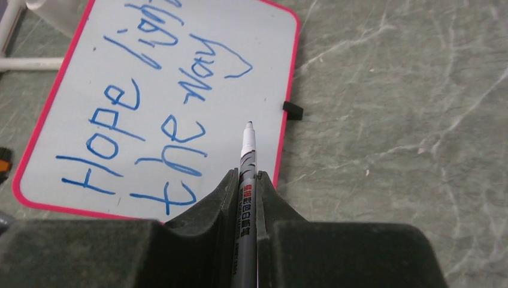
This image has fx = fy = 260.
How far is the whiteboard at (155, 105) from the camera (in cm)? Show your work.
True size ≈ 28.1 cm
Opposite edges: (51, 90), (284, 124)
Apparent size = sqrt((284 - 51)^2 + (124 - 90)^2) = 235 px
Depth = focal length * true size / apparent size = 260 * 28.1 / 235 = 31.1 cm
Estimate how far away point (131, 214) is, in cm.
28.5
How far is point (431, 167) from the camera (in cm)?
33.4
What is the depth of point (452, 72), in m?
0.357
